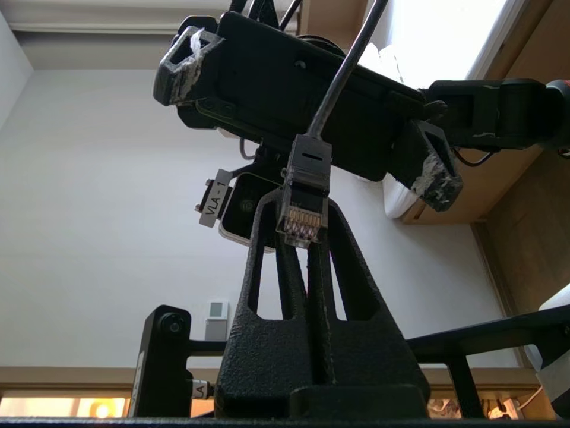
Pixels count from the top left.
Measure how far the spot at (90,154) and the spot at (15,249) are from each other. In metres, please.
Roughly 0.62 m.

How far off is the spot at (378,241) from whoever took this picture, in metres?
Roughly 1.80 m.

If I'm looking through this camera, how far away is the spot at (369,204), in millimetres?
Roughly 1911 mm.

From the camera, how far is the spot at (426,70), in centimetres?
Roughly 147 cm.

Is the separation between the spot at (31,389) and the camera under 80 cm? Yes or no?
No.

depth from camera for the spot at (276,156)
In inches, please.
Roughly 10 in.

